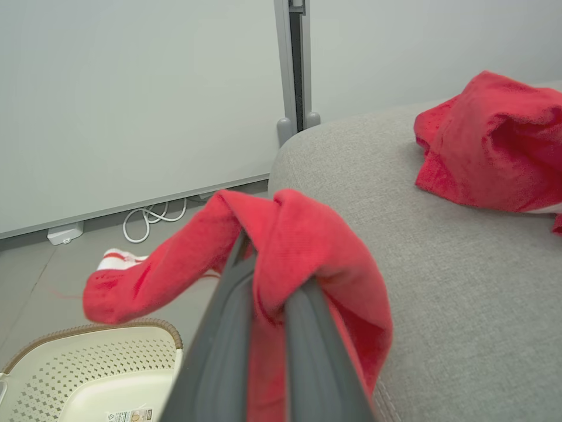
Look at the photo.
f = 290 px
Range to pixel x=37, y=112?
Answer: 0.613 m
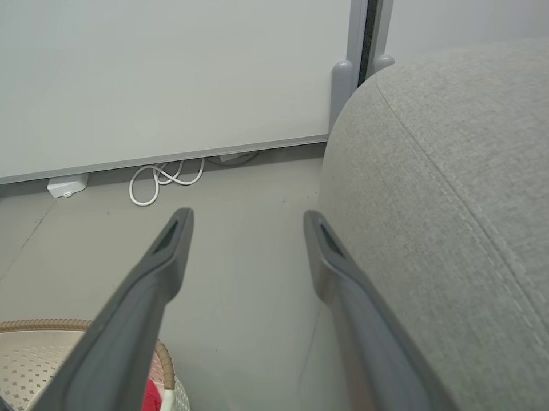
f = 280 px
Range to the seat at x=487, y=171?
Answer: 0.153 m
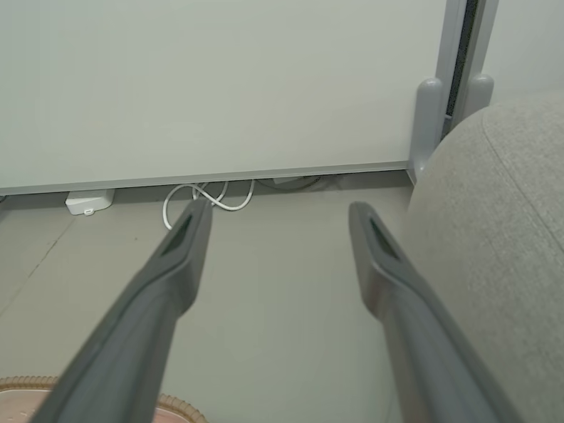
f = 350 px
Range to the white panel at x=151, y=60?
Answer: 0.553 m
